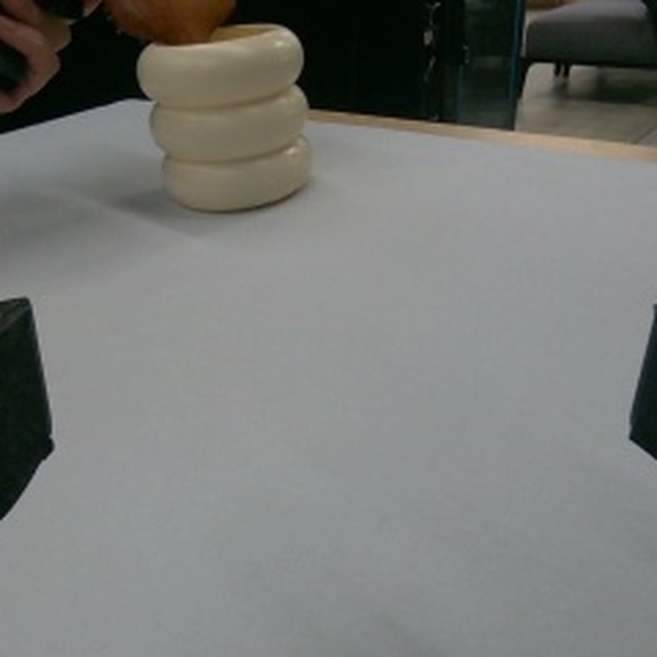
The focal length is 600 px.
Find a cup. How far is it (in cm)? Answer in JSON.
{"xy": [228, 116], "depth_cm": 34.9}
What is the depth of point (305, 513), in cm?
17.4
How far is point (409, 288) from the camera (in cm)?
27.7
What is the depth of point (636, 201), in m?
0.331
